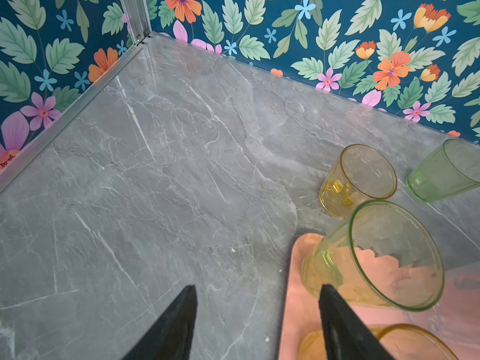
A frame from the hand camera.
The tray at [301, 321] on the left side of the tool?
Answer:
no
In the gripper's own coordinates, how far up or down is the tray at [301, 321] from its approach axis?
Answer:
It's 0.171 m down.
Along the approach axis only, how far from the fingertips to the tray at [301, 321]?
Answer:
About 0.090 m along the axis.
